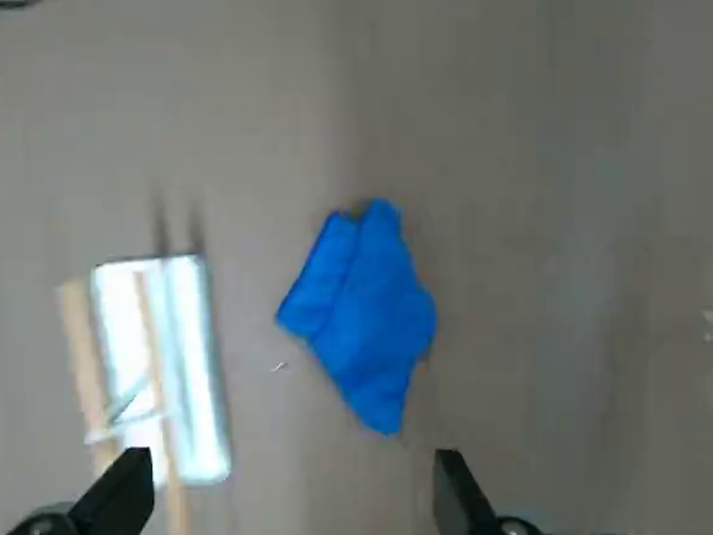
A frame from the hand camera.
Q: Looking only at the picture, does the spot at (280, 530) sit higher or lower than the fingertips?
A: Lower.
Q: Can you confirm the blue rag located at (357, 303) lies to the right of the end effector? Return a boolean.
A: true
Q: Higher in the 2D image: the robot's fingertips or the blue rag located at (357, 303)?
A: The blue rag located at (357, 303).
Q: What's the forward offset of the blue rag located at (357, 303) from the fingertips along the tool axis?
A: Approximately 12 in.
